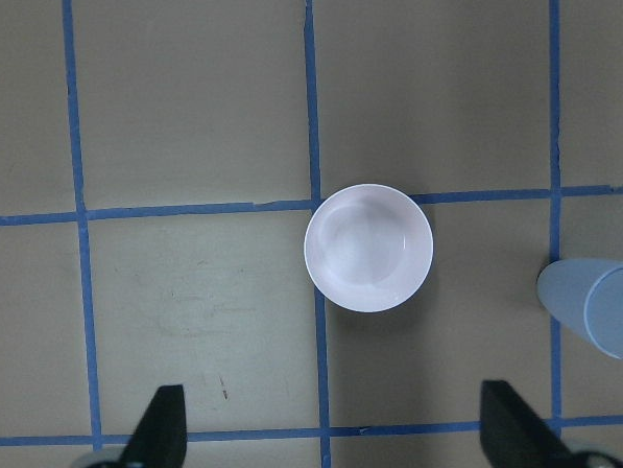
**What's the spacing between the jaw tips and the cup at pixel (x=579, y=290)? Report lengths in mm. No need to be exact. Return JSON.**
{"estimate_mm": 330}

